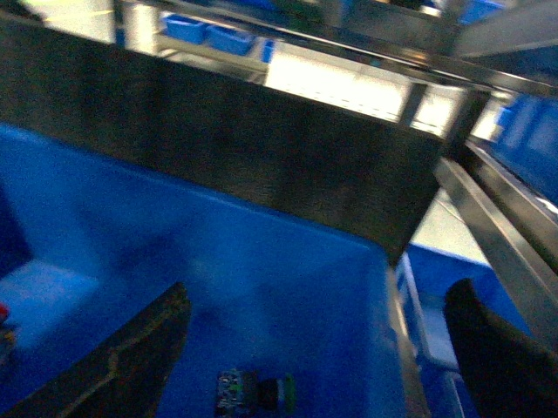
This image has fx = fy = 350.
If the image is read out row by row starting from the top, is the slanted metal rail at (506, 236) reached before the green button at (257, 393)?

yes

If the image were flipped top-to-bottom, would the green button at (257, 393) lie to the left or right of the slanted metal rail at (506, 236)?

left

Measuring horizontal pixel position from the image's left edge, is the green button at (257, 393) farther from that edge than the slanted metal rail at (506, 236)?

no

